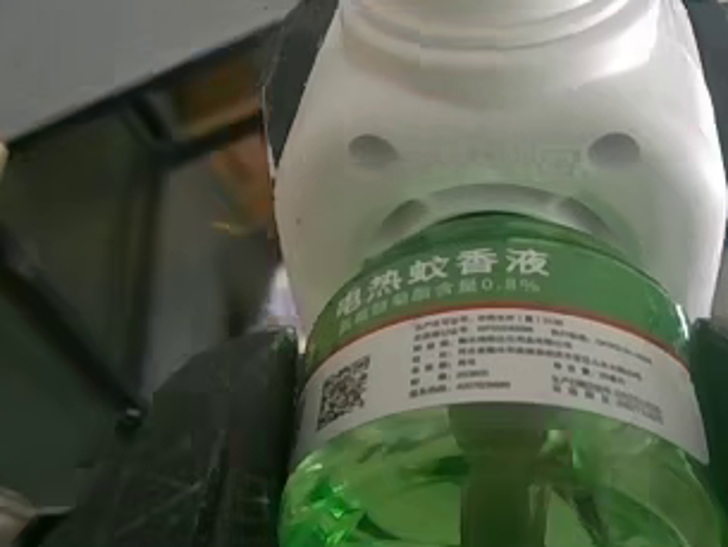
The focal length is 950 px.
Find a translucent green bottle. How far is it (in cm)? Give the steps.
Location: (497, 505)
Edges: (299, 443), (702, 443)
Apparent size = 702 − 299 = 403 px
Physical size ≈ 3.4 cm
Depth = focal length × physical size ÷ apparent size = 950 × 3.4 ÷ 403 = 8.0 cm
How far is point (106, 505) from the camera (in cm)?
6.8
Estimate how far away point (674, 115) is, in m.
0.099
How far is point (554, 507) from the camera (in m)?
0.079
